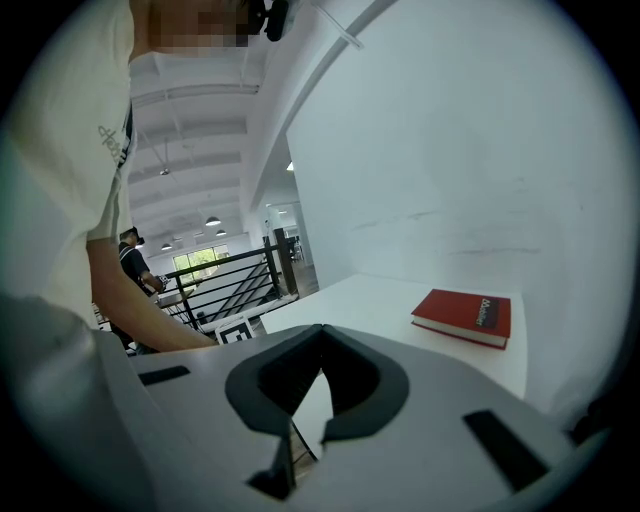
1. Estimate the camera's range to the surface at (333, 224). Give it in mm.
about 974 mm
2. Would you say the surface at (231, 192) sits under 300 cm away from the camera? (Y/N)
N
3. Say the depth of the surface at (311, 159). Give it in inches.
about 38.6 in
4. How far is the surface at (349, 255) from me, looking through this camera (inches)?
about 36.2 in
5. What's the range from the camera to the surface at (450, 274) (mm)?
about 451 mm
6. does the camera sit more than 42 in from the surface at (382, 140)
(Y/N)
N
